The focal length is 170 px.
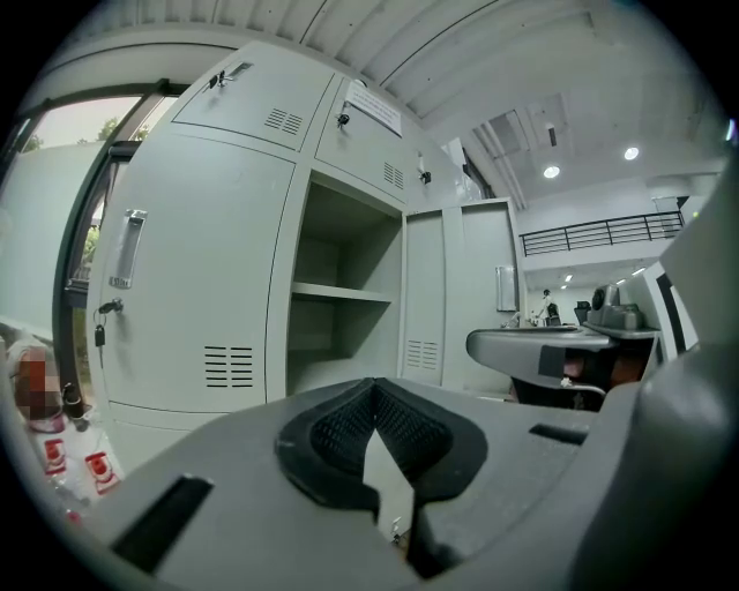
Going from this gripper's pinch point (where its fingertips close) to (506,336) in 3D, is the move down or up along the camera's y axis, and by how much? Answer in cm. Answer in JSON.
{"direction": "up", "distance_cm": 2.5}

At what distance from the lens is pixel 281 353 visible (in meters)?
0.236

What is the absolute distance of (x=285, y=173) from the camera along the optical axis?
24.6 cm

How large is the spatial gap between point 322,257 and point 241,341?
0.544 meters

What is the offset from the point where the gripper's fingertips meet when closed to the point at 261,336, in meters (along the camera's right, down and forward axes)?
(-0.164, 0.005, 0.112)

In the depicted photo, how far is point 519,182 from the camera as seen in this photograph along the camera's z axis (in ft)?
12.456

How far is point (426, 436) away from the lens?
0.063m

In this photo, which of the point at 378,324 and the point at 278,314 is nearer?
the point at 278,314

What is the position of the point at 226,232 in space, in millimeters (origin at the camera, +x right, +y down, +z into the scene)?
(-203, -89, 196)

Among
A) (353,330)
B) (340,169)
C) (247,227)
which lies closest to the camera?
(247,227)

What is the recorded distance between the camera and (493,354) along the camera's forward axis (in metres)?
0.107

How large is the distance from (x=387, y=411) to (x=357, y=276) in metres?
0.535

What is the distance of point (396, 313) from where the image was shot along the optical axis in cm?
43.1

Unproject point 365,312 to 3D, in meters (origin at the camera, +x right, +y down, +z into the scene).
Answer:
(-0.018, 0.052, 0.541)

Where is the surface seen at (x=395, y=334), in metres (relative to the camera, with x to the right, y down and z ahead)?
(0.061, 0.097, 0.427)

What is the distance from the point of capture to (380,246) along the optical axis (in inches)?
20.33

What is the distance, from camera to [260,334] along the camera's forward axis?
0.221 m

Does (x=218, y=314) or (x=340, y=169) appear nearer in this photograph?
(x=218, y=314)

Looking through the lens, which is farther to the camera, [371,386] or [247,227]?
[247,227]

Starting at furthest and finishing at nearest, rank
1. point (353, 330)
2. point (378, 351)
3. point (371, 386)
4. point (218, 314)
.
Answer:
point (353, 330), point (378, 351), point (218, 314), point (371, 386)

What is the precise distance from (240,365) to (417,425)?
9.66 inches

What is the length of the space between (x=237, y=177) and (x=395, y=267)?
1.272ft

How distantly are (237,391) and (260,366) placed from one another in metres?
0.052

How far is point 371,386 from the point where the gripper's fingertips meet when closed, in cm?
1.6

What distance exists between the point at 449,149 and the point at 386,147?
2225mm

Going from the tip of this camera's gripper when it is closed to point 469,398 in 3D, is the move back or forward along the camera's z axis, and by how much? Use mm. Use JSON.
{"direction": "back", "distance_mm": 37}

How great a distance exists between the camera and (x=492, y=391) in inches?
11.19
